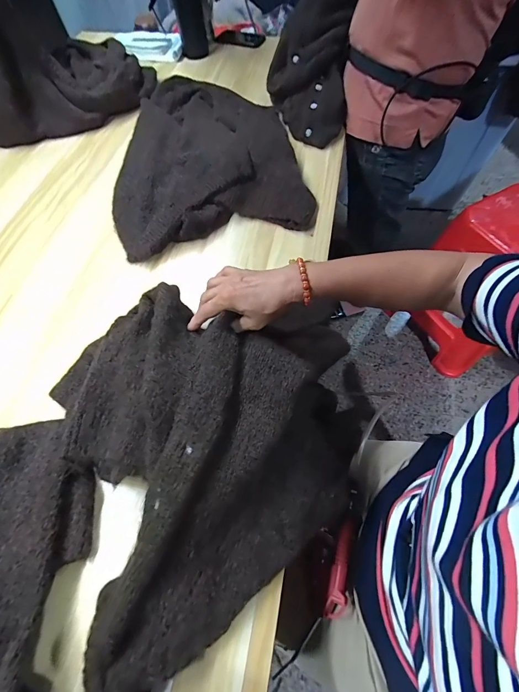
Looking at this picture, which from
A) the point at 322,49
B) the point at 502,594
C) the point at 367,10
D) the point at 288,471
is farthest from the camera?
the point at 322,49

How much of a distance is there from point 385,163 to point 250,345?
65.2 centimetres

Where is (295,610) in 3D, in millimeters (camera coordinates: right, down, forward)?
(50, 374, 440)

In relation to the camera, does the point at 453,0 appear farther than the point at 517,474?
Yes

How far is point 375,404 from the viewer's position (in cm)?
115.4

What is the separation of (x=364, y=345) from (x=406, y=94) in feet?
2.706

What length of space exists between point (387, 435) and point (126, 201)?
1.067 m

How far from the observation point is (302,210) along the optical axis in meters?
0.604

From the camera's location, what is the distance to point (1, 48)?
669mm

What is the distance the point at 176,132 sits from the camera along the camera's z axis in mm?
708

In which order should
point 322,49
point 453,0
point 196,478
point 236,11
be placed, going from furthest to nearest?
point 236,11, point 322,49, point 453,0, point 196,478

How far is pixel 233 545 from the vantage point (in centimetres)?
34.5

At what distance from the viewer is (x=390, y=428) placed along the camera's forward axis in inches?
44.14

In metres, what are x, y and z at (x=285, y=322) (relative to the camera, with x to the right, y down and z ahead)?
(0.041, -0.036, 0.483)

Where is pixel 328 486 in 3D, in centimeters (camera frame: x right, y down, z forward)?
(8.6, 17.5, 38.9)

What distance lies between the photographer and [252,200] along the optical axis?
63.0cm

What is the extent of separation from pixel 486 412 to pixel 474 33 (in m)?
0.725

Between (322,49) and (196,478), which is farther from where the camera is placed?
(322,49)

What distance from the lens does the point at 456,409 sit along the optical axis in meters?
1.132

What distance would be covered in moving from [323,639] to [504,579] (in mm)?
344

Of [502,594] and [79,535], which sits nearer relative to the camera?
[502,594]

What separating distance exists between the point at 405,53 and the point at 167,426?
75.9cm

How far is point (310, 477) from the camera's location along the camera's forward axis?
0.378 m
